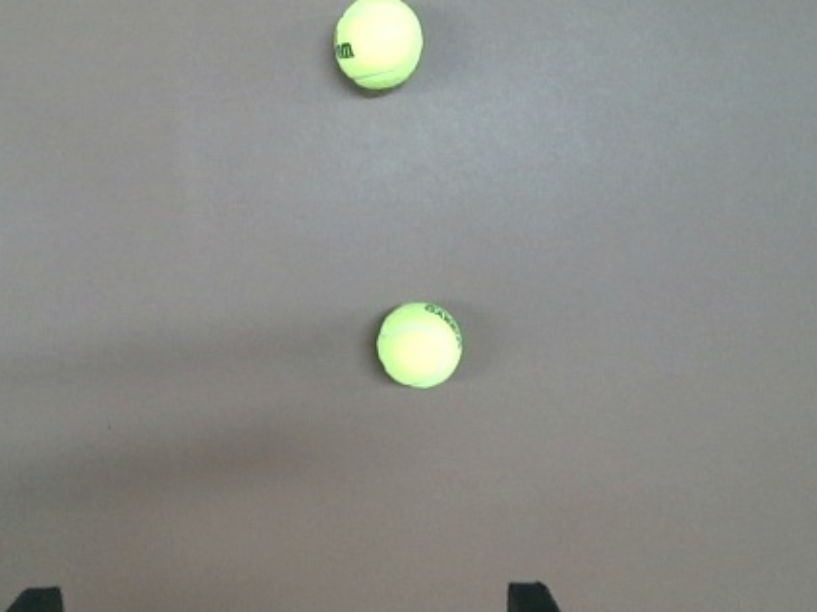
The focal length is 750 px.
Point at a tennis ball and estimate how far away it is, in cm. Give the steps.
Location: (377, 43)
Edge pixels: (334, 42), (422, 42)
Size in the image = 422 - 334 = 88 px
Actual size: about 6.5 cm
Distance from the camera = focal length * actual size / size in the image = 750 * 6.5 / 88 = 55.4 cm
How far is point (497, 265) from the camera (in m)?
0.629
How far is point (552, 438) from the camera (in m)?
0.649
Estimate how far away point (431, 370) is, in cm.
58.5
